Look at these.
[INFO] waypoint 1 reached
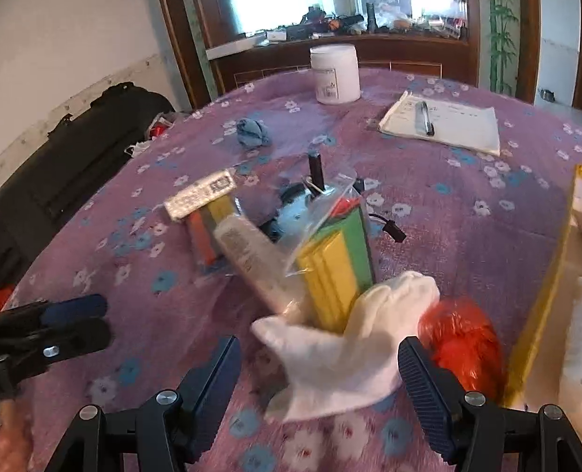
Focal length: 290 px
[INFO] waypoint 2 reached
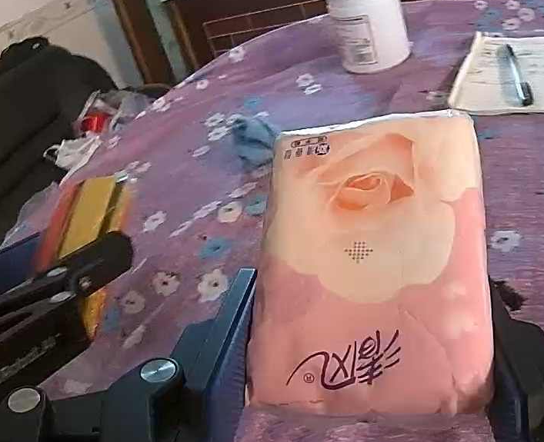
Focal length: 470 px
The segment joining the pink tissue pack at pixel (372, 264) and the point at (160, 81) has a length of 181 cm.
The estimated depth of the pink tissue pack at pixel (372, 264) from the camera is 10 cm.
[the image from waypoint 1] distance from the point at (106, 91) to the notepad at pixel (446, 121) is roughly 159 cm
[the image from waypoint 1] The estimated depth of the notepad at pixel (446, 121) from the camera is 37 cm.
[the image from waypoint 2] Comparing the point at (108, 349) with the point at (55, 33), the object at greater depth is the point at (55, 33).
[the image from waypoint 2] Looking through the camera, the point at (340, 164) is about 11 cm away.
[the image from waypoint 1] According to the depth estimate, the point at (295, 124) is 45 cm from the camera.
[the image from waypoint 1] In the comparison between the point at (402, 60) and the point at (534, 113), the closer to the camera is the point at (534, 113).
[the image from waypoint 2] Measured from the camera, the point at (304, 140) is 12 cm away.
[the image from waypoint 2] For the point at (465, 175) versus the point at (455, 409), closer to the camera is the point at (455, 409).
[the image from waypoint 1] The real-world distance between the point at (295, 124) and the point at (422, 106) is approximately 22 cm.
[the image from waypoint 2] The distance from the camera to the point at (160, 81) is 176 cm.
